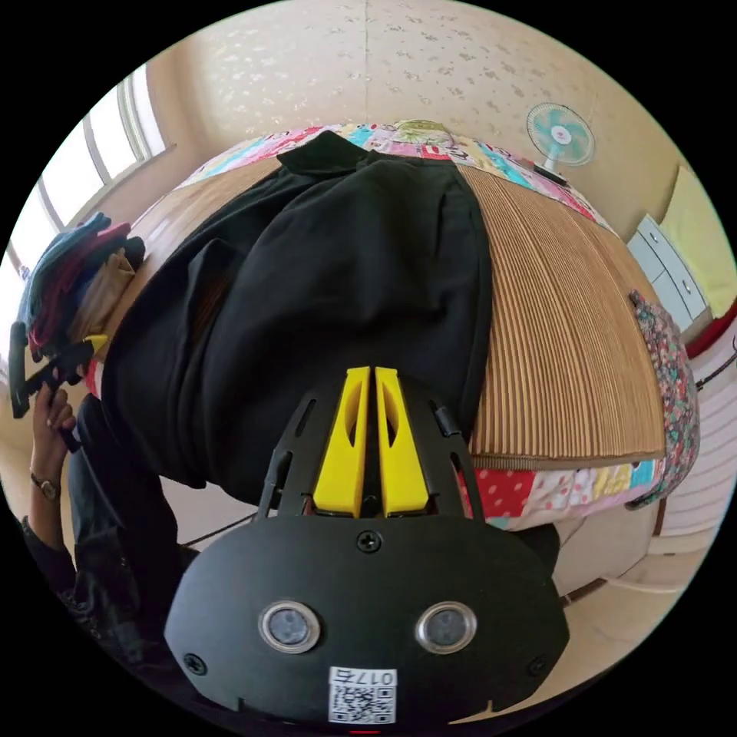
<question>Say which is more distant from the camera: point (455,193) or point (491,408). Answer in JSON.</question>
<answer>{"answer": "point (455,193)"}</answer>
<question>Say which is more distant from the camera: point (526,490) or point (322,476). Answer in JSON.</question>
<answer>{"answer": "point (526,490)"}</answer>
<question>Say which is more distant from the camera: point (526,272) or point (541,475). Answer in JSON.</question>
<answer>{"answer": "point (526,272)"}</answer>
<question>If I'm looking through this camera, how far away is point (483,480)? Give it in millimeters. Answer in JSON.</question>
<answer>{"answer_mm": 151}</answer>
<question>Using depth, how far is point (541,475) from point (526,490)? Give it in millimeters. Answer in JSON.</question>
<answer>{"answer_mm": 21}</answer>
